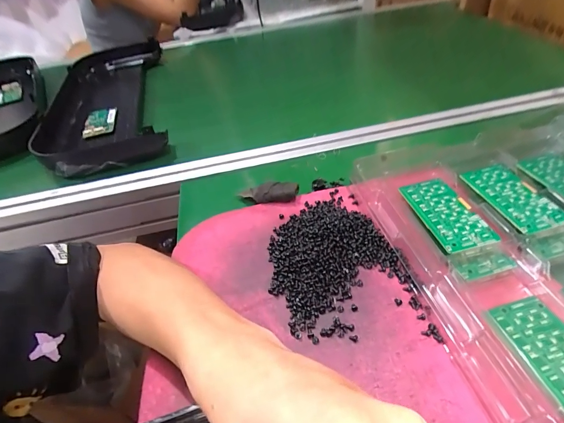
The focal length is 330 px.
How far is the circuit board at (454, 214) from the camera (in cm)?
30.8
